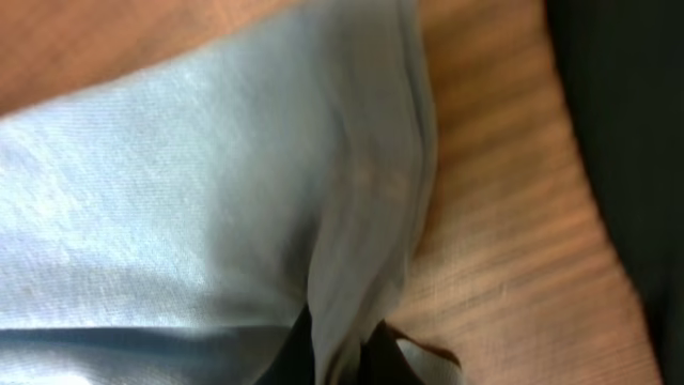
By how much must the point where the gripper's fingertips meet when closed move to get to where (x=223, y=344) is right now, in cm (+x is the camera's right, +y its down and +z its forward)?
(-3.3, 1.0, 0.6)

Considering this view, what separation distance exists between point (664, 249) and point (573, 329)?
0.032 meters

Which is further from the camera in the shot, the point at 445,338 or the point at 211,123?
the point at 445,338

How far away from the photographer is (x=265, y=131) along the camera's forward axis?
0.080m

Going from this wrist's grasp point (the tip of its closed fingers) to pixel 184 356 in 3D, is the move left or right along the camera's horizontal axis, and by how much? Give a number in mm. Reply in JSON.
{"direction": "left", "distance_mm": 46}

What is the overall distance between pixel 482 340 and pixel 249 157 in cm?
8.4

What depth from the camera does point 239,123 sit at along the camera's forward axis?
0.080 metres

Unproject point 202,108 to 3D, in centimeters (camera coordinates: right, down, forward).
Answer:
(-3.1, -1.9, 7.9)

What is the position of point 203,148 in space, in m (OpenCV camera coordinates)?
(-0.032, -0.010, 0.082)

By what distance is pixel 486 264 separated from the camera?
9.2cm

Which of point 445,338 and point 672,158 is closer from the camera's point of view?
point 672,158

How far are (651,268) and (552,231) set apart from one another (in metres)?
0.028

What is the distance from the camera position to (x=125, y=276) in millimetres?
93

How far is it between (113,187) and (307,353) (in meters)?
0.063

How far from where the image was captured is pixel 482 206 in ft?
0.284

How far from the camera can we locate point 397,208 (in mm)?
86

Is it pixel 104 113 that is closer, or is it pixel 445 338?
pixel 104 113

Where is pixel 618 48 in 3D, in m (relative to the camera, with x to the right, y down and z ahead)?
(0.058, -0.030, 0.072)

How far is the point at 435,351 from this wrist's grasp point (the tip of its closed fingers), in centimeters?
3.2

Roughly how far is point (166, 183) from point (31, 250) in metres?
0.044

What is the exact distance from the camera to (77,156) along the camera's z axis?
8.4cm

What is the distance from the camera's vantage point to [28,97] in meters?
0.081

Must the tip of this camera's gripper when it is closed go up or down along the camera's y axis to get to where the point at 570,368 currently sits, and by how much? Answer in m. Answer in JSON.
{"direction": "down", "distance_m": 0.019}

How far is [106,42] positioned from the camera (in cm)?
7.6

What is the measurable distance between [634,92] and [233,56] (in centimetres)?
8.7
